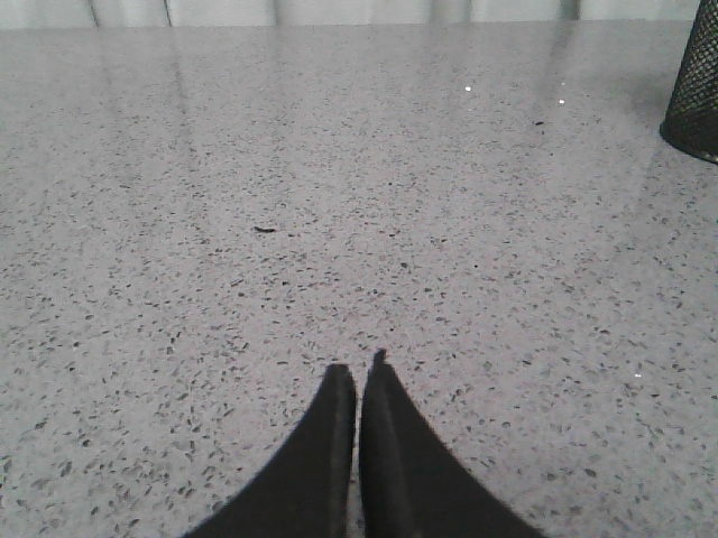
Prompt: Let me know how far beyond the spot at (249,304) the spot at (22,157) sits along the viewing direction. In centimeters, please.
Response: 11.0 centimetres

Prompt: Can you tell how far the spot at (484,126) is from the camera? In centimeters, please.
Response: 34.6 centimetres

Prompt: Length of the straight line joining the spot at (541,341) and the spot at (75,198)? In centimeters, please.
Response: 22.8 centimetres

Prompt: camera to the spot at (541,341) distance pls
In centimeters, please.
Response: 19.0 centimetres

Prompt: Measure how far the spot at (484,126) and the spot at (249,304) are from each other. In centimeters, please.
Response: 20.6 centimetres

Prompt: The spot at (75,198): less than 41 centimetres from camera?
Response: Yes

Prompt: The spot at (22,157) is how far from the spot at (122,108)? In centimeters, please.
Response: 8.3 centimetres

